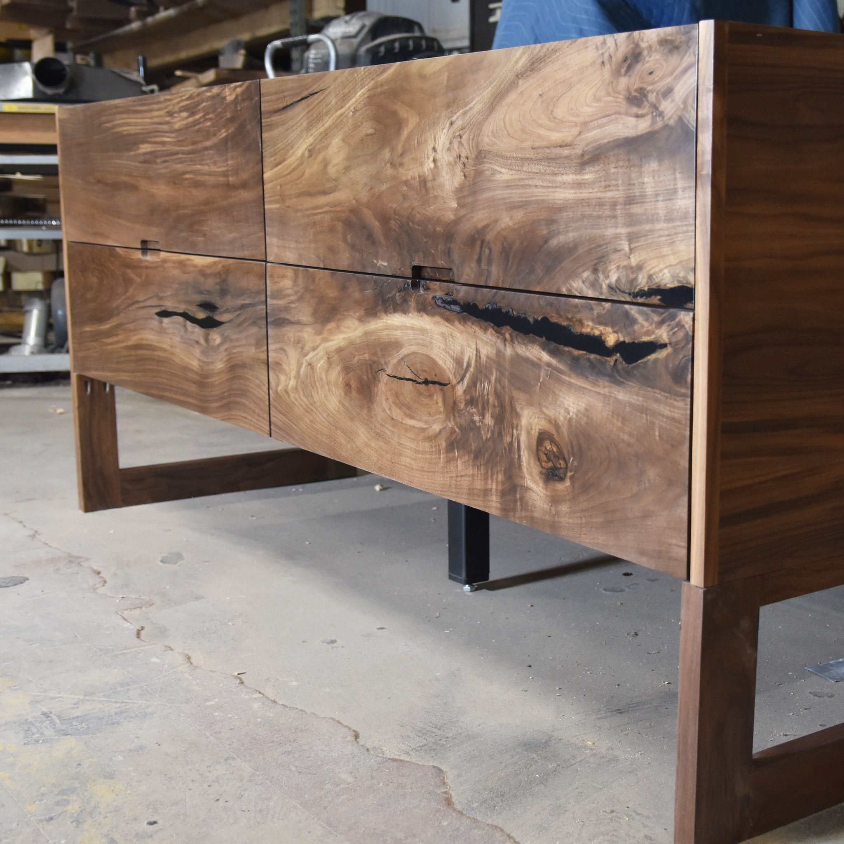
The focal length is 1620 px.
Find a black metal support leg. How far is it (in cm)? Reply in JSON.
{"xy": [467, 544], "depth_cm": 261.5}
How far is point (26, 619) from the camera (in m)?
2.522
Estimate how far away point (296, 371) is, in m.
2.354
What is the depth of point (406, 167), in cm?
209.0
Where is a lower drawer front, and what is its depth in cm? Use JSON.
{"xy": [494, 399], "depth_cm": 200.2}
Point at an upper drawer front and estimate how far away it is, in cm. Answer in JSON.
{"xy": [497, 168], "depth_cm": 195.6}
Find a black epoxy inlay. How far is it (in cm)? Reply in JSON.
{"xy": [552, 330], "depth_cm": 191.6}
